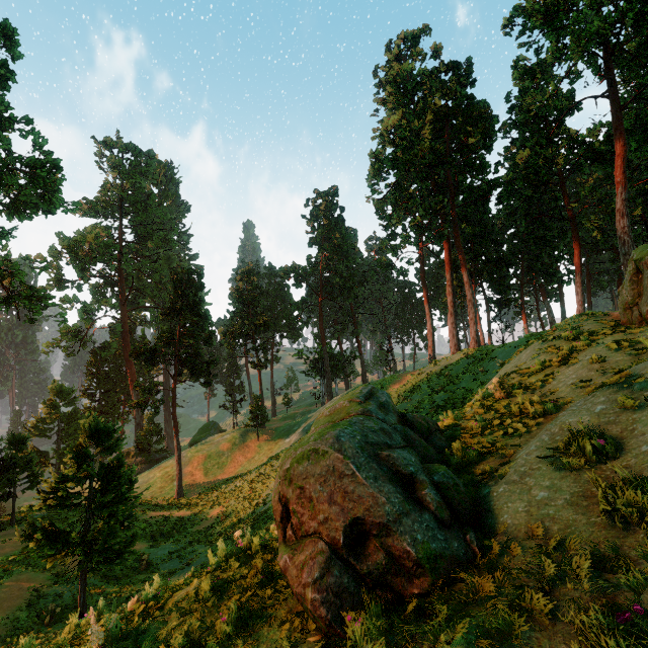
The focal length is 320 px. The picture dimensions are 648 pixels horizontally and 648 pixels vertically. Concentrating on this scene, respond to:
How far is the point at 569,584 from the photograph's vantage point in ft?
10.4

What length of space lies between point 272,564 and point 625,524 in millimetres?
5437

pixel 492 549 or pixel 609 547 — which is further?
pixel 492 549

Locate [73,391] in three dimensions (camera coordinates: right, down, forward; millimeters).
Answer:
(-34128, 9170, 44125)

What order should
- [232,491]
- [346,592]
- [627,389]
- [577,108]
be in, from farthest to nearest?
[577,108], [232,491], [627,389], [346,592]

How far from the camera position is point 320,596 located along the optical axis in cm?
410

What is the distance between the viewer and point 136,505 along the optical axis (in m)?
29.4

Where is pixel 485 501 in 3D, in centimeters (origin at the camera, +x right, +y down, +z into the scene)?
(263, 290, 528)

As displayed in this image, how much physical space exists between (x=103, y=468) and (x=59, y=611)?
616 cm

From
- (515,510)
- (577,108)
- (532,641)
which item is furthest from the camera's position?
(577,108)

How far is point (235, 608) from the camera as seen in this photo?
4.67 metres

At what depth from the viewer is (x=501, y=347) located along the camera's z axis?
921 inches

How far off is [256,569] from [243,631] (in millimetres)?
1255

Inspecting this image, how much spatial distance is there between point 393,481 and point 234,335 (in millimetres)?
42112

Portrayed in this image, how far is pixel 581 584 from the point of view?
3119 millimetres

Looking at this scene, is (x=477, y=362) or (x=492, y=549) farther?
(x=477, y=362)

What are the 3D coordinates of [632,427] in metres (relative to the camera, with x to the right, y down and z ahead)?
(4.61, 1.55, 4.84)

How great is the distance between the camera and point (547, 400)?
8.06 meters

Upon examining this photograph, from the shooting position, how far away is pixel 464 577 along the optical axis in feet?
12.7

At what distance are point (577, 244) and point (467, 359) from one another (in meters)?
16.6

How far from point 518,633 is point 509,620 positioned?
102 mm

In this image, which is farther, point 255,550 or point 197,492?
point 197,492

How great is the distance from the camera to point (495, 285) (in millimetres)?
42688
